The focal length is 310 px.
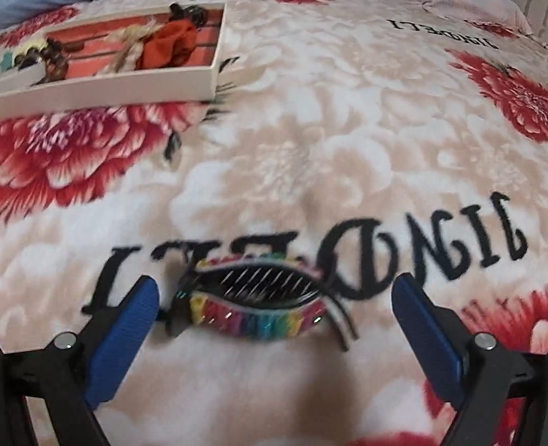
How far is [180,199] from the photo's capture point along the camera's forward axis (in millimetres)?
191

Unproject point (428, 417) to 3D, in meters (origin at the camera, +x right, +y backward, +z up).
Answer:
(0.068, -0.108, -0.089)

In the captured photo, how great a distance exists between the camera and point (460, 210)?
7.38 inches

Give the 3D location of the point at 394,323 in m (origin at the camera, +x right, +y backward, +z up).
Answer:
(0.059, -0.141, -0.050)

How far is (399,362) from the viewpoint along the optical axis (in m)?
0.128

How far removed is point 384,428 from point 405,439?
11mm

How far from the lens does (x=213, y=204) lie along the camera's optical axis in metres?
0.190

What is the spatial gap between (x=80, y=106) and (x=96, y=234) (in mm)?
157

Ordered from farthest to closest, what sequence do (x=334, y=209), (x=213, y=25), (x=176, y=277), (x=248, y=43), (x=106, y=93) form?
(x=213, y=25)
(x=248, y=43)
(x=106, y=93)
(x=334, y=209)
(x=176, y=277)

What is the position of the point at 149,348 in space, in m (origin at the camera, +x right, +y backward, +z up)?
(-0.058, -0.131, -0.060)

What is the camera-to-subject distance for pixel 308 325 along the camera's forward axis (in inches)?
5.28

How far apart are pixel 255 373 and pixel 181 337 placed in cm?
3.8

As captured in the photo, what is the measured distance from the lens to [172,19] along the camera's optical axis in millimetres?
330

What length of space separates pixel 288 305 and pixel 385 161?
0.447 feet

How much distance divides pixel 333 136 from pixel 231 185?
87 millimetres

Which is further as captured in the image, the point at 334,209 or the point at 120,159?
the point at 120,159

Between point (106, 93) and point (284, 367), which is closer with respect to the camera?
point (284, 367)

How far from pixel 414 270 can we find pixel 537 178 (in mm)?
186

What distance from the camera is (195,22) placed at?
0.344 metres

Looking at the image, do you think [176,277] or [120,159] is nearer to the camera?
[176,277]

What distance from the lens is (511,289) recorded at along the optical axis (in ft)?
0.484

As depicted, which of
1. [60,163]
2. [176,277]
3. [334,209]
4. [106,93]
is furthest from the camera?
[106,93]

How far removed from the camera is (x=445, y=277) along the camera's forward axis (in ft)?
0.511
